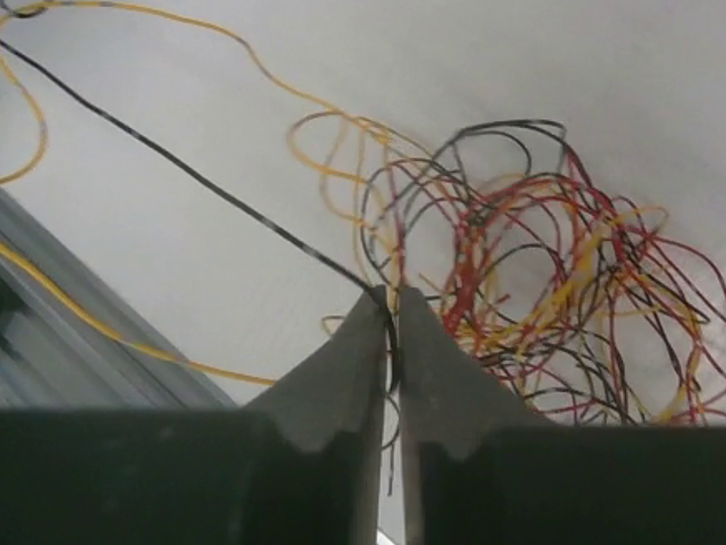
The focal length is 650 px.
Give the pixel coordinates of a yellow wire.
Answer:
(44, 132)

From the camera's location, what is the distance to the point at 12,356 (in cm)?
44.5

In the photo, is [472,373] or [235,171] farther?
[235,171]

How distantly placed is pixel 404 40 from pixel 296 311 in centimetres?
15.8

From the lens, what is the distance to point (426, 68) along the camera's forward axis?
0.330 m

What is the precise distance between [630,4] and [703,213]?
0.104 metres

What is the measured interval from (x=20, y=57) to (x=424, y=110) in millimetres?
288

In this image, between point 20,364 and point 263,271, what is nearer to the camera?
point 263,271

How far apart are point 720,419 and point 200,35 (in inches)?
13.58

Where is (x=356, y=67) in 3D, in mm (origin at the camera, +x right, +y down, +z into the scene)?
(-3, -112, 344)

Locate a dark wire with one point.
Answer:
[191,171]

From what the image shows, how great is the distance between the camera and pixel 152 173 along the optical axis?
1.299 ft

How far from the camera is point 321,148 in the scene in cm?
35.4

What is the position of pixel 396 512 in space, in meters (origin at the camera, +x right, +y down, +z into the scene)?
(0.018, 0.125, 0.343)

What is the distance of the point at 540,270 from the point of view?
1.019ft

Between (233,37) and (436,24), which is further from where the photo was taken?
(233,37)

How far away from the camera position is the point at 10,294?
0.438 m

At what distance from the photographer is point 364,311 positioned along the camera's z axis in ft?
0.420

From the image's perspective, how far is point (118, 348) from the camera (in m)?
0.409
